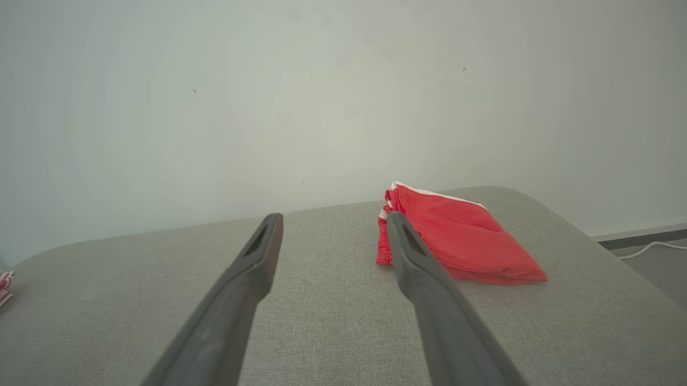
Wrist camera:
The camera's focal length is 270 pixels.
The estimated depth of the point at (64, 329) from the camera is 297 millimeters.
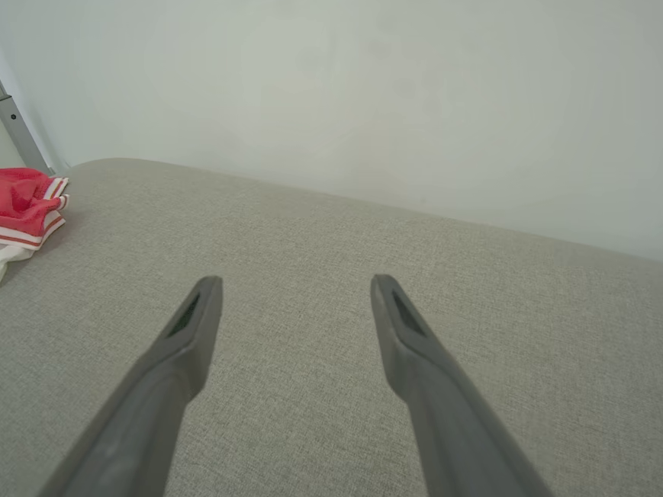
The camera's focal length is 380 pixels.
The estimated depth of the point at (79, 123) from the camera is 770 millimeters.
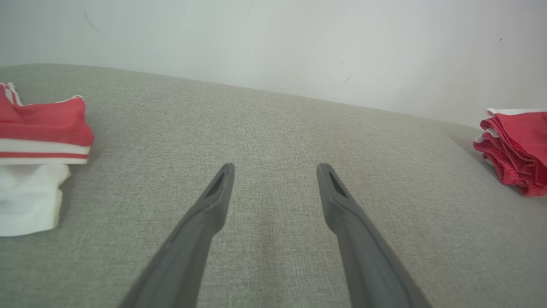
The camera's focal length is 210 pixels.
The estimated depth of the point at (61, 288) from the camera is 102 millimeters.
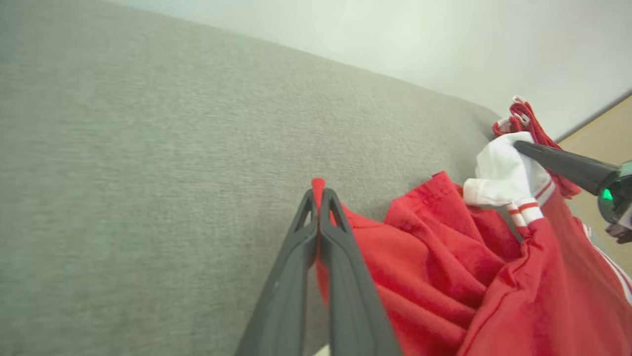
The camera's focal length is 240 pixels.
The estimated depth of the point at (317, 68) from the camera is 273 millimeters.
